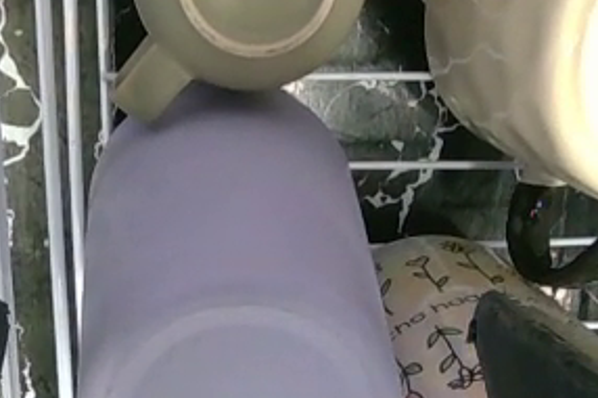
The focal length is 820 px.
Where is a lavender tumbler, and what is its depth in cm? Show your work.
Position in the image: (239, 384)
Edge pixels: (82, 314), (387, 326)
Size in the image = √((387 - 82)² + (326 - 314)²) = 305 px
Real size ≈ 5.9 cm
Depth = focal length × real size / size in the image = 820 × 5.9 / 305 = 15.9 cm
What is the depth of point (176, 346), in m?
0.14
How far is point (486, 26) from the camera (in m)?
0.21
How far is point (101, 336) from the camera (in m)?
0.15
